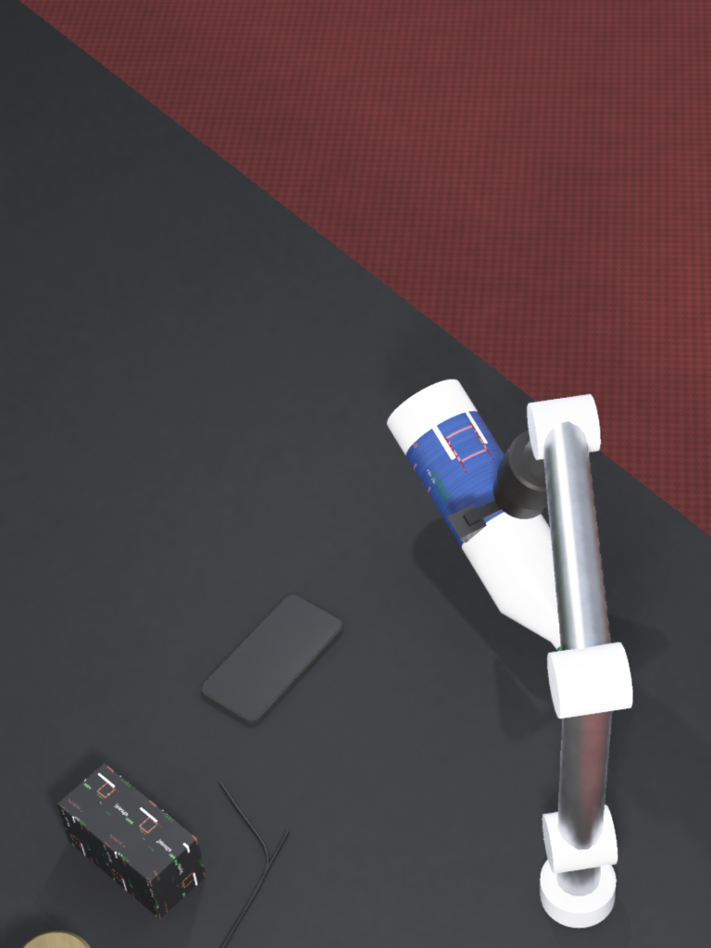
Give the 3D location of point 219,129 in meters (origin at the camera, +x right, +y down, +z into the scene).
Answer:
(-0.264, -0.671, 3.896)

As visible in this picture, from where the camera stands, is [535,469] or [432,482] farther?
[432,482]

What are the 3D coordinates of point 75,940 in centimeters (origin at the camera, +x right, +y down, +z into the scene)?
(-24.6, 41.0, 176.3)

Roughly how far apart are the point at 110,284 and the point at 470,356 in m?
0.471

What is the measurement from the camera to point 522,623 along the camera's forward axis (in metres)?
2.030

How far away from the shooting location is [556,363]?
3.406 meters

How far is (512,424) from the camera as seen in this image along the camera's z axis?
229.7cm

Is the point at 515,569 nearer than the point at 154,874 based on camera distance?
No

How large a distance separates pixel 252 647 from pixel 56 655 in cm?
20.8

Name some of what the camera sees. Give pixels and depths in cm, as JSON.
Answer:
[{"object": "phone", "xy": [271, 658], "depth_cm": 208.4}]

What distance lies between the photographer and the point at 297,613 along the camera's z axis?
2.122 m

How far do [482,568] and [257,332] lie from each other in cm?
53.7

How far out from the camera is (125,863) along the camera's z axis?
6.114 ft

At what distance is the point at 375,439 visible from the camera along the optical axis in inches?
90.36

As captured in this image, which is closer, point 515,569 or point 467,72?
point 515,569

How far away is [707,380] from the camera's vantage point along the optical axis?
335.6 centimetres

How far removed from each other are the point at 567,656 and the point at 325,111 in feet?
8.152

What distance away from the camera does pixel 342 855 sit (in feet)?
6.329
